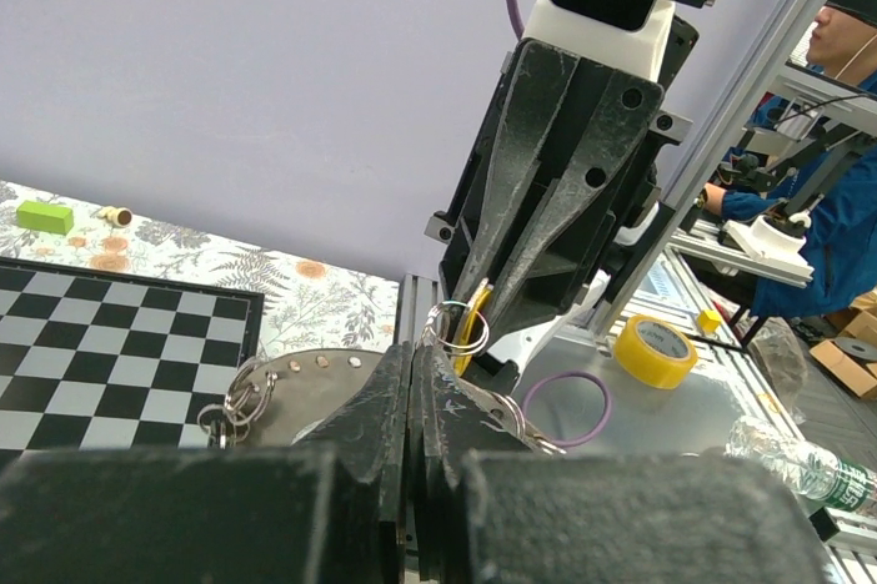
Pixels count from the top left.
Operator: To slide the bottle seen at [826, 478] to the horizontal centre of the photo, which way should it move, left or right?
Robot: Left.
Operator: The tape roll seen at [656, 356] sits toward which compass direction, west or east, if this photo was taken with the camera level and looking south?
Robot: West.
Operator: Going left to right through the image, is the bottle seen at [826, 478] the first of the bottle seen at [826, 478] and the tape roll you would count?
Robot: No.
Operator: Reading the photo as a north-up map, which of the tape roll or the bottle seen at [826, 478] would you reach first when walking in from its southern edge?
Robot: The bottle.
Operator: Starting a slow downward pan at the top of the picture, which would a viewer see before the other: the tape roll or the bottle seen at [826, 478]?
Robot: The tape roll.
